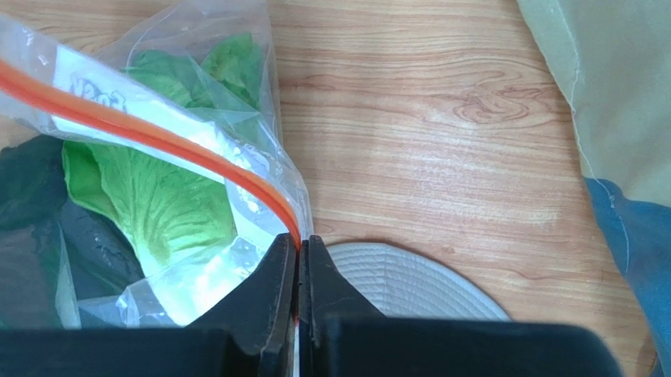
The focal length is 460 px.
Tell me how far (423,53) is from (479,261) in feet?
0.491

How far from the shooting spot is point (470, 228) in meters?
0.329

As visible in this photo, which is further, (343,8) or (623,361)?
(623,361)

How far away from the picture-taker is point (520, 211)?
32.3 cm

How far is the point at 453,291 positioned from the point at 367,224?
0.248 ft

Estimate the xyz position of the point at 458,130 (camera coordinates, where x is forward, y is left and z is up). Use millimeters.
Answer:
(311, -80, 38)

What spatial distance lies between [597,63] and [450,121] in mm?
90

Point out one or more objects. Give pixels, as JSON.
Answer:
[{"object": "cabbage", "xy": [150, 199]}, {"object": "zip strip", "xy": [113, 125]}]

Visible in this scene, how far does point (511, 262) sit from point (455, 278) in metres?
0.040

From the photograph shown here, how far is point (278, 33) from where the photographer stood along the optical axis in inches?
11.85

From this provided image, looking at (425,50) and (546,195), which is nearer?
(425,50)

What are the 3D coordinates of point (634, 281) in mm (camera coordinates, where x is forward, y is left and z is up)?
(279, -172, -54)

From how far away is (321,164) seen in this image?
0.323 m

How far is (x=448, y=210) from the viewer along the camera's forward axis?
326 mm

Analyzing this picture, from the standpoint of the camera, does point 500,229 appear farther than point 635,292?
Yes

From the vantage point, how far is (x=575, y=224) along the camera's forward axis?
32.4 cm

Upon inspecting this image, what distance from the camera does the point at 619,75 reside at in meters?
0.230

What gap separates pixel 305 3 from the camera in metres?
0.295
